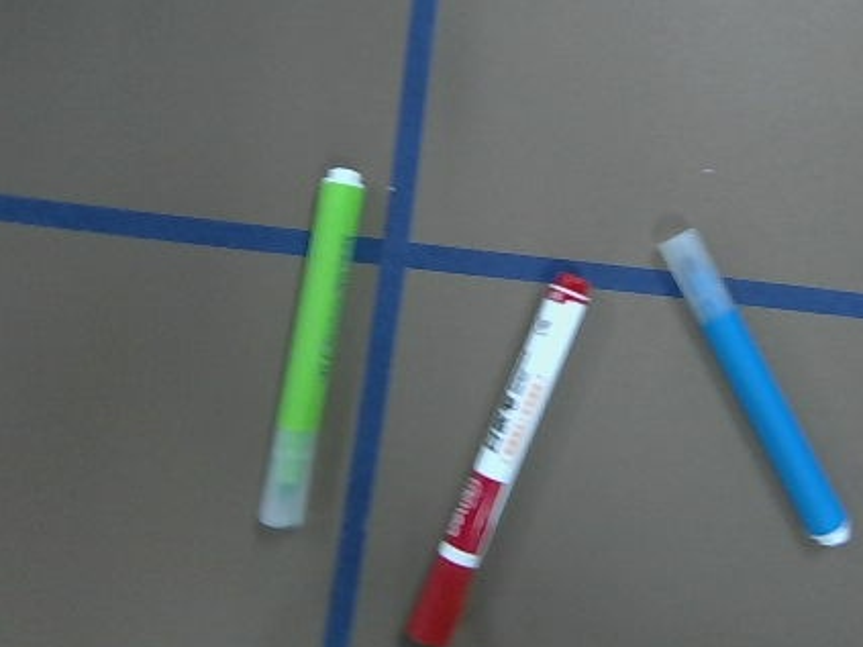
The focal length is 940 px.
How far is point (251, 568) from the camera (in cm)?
35.3
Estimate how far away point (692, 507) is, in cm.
36.7
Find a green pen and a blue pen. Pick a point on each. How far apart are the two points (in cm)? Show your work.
Green pen: at (282, 509), depth ≈ 34.6 cm
Blue pen: at (690, 264), depth ≈ 36.3 cm
Gap across the image ≈ 17.6 cm
Depth gap = 36.3 − 34.6 = 1.7 cm
Straight-line distance = √(gap across the image² + depth gap²) = √(17.6² + 1.7²) = 17.7 cm
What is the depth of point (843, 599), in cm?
36.9
